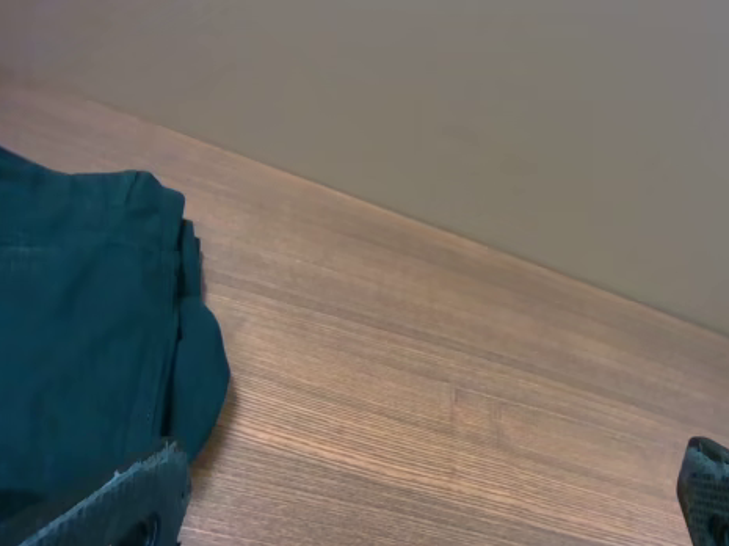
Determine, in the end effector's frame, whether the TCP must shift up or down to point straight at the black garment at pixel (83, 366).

Down

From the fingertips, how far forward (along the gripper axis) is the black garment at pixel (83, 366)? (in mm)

123mm

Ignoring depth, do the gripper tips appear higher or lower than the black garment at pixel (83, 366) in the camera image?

Lower

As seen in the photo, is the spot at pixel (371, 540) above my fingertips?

No

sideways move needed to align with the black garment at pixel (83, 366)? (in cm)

Left by 16.5cm

